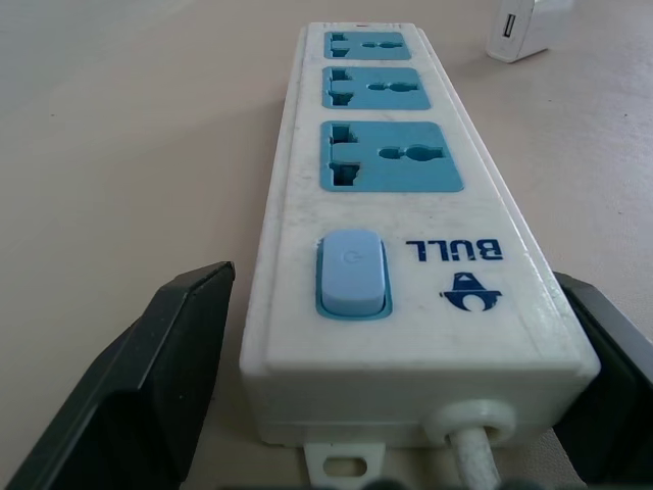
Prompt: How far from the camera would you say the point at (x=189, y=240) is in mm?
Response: approx. 123 millimetres

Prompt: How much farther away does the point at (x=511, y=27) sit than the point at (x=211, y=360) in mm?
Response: approx. 118 millimetres

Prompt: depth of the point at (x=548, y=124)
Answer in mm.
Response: approx. 171 millimetres

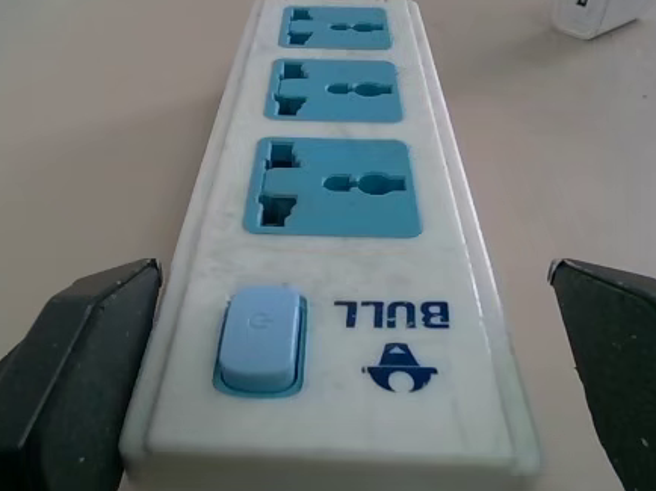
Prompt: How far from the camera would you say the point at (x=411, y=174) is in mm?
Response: approx. 121 millimetres

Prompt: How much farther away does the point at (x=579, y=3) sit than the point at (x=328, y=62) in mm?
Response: approx. 84 millimetres

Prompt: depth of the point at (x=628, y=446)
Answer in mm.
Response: approx. 83 millimetres

